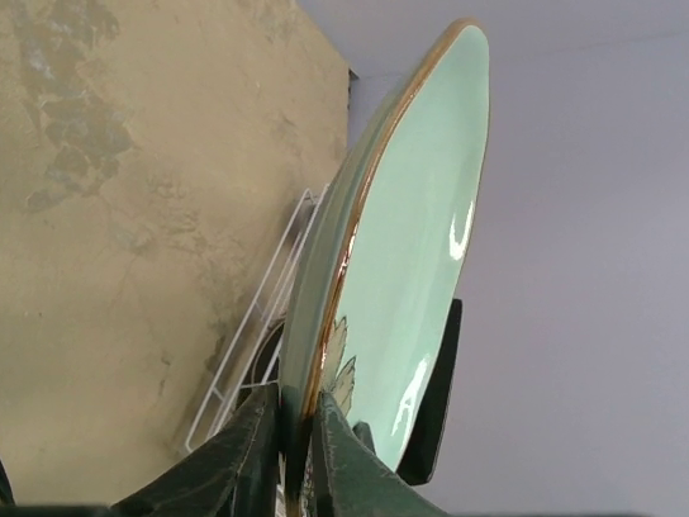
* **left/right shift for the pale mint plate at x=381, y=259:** 3 cm right
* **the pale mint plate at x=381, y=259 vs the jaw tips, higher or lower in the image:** higher
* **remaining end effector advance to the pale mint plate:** 7 cm
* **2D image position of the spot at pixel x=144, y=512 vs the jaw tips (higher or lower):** lower
